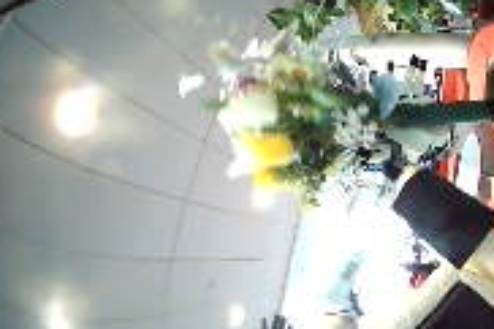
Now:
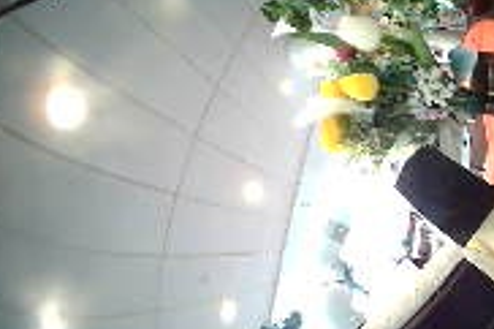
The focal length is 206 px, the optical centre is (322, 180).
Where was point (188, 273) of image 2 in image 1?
[195, 277]
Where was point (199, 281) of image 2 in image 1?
[206, 285]
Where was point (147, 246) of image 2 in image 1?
[155, 249]
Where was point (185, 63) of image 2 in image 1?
[194, 69]
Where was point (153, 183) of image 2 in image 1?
[161, 188]
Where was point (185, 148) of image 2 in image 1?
[194, 153]
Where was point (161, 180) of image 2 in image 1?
[170, 185]
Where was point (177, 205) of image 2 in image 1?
[186, 209]
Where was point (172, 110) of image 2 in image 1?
[181, 115]
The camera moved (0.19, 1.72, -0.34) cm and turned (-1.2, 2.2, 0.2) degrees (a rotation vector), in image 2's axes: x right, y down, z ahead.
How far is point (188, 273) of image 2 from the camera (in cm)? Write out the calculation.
Match in image 1: (195, 277)
Lens distortion: too large to triangulate
Estimated depth ≈ 187.3 cm
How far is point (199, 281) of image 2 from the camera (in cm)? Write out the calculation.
Match in image 1: (206, 285)
Lens distortion: too large to triangulate
Estimated depth ≈ 200.5 cm
